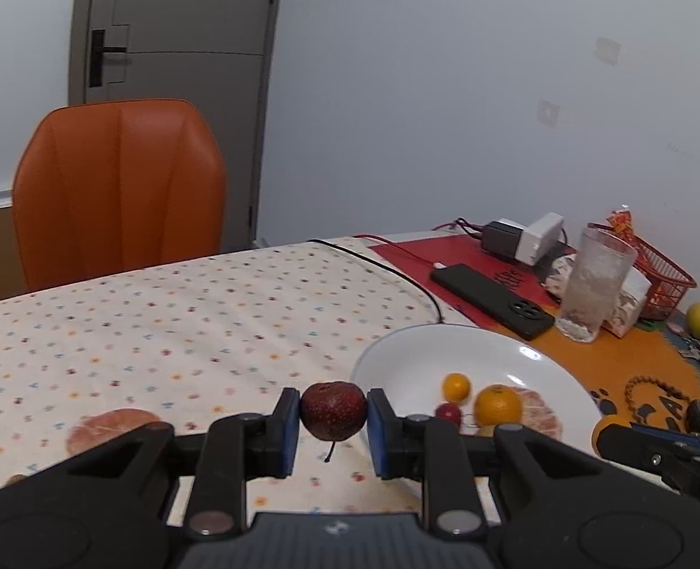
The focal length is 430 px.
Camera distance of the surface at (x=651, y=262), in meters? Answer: The camera sees the surface at (x=651, y=262) at a depth of 0.639 meters.
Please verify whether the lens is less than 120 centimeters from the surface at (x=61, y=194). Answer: yep
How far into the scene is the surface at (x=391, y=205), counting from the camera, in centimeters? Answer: The range from the camera to the surface at (x=391, y=205) is 127.4 centimeters.
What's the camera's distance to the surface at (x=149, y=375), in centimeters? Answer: The range from the camera to the surface at (x=149, y=375) is 31.5 centimeters.
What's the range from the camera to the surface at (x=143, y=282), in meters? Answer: The estimated depth of the surface at (x=143, y=282) from the camera is 0.437 meters.
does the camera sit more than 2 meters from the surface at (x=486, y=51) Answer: nope
